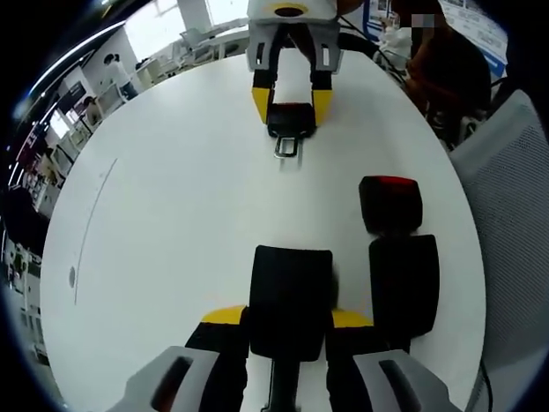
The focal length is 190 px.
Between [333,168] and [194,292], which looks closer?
[194,292]

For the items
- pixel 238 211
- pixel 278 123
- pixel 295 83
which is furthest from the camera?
pixel 295 83

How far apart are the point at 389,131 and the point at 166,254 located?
0.961 ft

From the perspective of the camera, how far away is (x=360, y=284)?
0.12m

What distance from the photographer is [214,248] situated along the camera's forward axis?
0.506 feet

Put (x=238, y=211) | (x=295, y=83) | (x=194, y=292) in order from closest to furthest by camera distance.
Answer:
1. (x=194, y=292)
2. (x=238, y=211)
3. (x=295, y=83)

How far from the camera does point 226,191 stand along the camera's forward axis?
0.590 ft

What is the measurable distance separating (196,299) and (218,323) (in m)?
0.07

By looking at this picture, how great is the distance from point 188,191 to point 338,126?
0.626 ft

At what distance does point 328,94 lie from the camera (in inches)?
6.96

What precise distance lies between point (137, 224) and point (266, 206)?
161 mm

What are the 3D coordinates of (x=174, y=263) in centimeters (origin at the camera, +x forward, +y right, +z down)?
(15.2, -9.6, 5.2)

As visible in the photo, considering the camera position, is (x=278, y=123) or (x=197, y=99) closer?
(x=278, y=123)

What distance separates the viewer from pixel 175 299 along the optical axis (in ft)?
0.45

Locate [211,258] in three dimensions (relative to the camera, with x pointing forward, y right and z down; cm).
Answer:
(15.0, -5.4, 4.5)

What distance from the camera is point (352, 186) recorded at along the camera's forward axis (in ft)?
0.54

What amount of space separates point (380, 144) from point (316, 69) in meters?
0.11

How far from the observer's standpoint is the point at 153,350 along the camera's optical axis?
11.2 centimetres

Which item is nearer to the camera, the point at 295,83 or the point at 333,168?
the point at 333,168

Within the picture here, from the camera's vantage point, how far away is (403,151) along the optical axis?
17.8 centimetres

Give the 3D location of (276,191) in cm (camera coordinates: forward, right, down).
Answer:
(17.2, 0.2, -1.3)

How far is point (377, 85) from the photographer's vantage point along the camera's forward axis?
0.853ft

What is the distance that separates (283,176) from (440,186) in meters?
0.18
